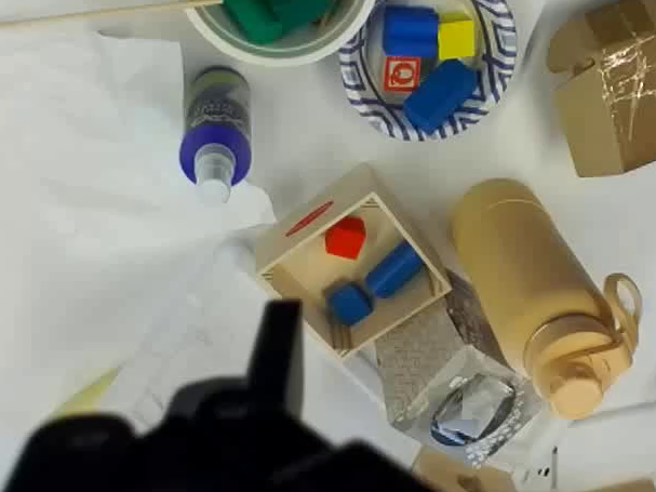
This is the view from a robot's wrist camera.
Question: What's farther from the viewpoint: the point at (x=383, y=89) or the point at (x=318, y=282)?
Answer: the point at (x=318, y=282)

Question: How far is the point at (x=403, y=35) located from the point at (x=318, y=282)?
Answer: 26.6 centimeters

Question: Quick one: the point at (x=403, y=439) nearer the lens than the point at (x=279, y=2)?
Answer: no

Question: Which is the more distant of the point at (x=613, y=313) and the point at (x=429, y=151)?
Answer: the point at (x=429, y=151)

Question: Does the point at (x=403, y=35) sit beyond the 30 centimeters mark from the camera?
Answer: yes

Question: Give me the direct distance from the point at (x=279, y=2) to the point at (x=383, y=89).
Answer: 14.0 centimeters

